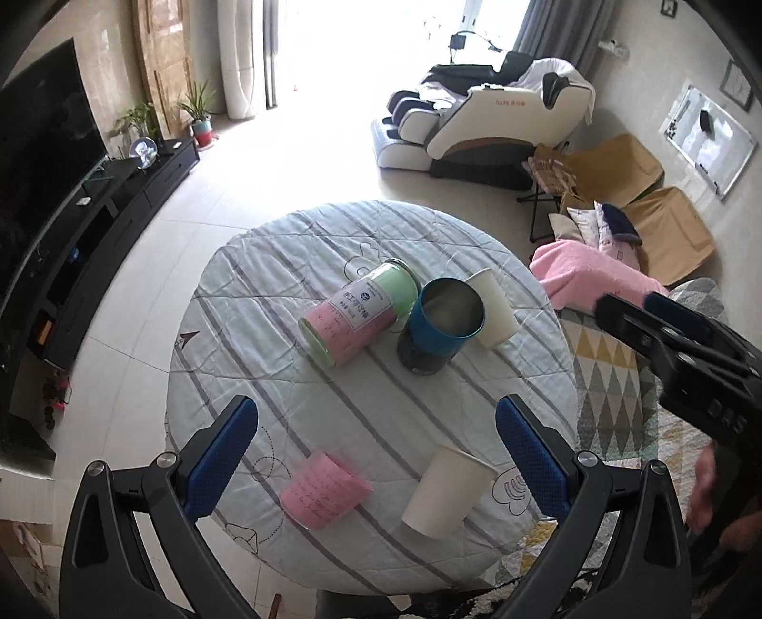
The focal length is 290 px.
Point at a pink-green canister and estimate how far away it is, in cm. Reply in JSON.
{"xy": [347, 321], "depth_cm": 28.7}
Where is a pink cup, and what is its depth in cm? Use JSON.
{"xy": [324, 493], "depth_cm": 21.4}
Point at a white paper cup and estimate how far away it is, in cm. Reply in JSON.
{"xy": [456, 480], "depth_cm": 22.3}
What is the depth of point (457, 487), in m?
0.221
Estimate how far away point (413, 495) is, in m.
0.243
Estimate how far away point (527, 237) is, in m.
1.547
